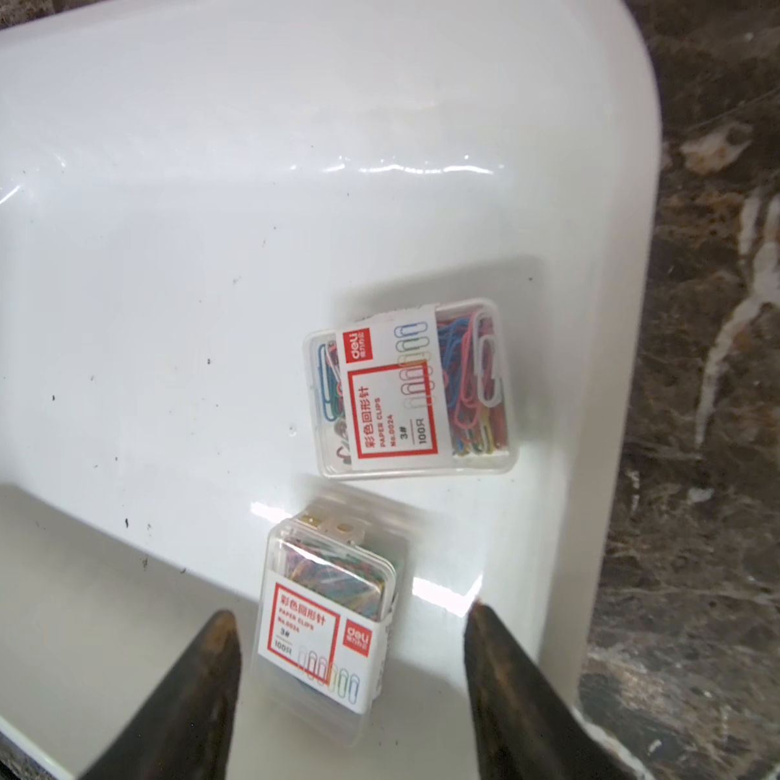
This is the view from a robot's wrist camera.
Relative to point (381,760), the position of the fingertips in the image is higher.
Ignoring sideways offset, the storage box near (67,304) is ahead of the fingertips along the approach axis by 0.18 m.
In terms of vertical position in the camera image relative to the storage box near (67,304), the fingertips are further down.
